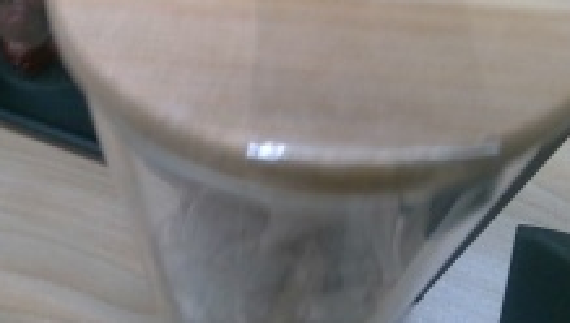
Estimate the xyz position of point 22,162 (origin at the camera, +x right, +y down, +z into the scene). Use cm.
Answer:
(-10.9, 0.0, 22.2)

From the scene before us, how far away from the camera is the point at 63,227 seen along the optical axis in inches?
8.19

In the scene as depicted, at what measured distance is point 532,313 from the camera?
0.304 feet

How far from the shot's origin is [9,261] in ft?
0.65

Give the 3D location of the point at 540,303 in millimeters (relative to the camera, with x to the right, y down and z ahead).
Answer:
(38, 22, 91)

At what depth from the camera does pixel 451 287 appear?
212 millimetres

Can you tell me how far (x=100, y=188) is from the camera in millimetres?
219

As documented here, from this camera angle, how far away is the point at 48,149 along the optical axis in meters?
0.23

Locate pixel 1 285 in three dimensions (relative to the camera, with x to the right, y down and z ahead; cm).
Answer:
(-10.5, 4.5, 19.3)

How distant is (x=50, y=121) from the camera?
222 mm

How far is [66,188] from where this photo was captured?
0.22 m

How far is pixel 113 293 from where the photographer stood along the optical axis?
7.75 inches
